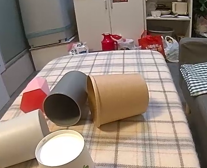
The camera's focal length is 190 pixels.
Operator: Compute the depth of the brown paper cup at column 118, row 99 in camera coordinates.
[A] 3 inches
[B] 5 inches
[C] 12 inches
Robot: C
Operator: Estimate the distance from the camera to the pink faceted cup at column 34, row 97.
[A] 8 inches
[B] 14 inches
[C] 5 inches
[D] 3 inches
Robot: B
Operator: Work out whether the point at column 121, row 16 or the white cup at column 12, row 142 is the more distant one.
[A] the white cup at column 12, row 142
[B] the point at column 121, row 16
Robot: B
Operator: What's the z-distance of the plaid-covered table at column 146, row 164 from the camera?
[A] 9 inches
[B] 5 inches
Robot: A
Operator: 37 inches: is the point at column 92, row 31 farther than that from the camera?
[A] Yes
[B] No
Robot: A
